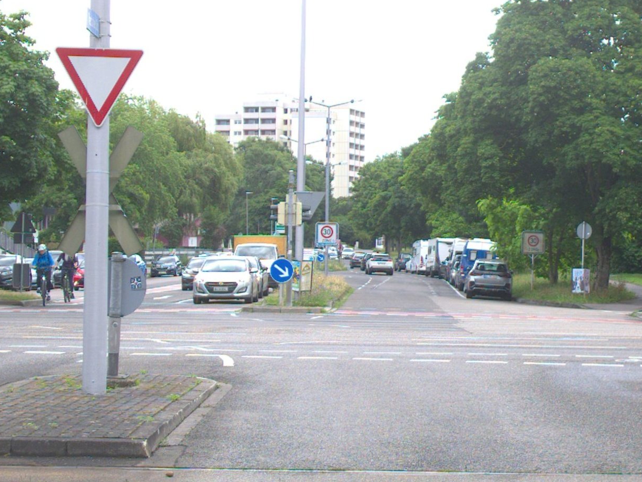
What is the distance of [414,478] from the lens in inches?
503

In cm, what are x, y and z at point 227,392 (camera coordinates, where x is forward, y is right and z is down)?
(1821, -94, 151)

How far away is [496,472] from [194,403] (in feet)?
13.6

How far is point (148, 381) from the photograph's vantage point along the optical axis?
59.3 feet

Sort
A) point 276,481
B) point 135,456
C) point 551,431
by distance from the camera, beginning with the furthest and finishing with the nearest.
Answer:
point 551,431
point 135,456
point 276,481

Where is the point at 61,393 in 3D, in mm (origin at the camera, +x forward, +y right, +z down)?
(17269, -2481, 1449)

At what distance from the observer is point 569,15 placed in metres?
66.5

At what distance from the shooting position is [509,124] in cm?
7003

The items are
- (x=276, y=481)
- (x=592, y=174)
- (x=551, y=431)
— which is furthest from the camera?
(x=592, y=174)

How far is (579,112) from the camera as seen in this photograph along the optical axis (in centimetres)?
6417

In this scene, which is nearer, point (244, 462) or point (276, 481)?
point (276, 481)

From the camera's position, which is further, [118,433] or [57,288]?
[57,288]

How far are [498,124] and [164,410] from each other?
51902mm

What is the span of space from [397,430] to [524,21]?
181 feet

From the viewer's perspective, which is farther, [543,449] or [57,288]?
[57,288]

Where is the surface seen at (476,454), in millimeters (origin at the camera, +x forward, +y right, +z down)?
(13808, 1194, 1621)

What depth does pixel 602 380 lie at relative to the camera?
64.8ft

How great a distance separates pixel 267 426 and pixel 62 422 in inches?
70.4

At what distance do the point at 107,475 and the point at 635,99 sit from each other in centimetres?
5322

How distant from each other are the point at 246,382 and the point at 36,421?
4.72 metres

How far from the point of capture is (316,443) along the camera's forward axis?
1435 centimetres

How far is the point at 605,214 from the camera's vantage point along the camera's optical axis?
68741 mm

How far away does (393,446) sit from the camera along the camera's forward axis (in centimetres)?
1422
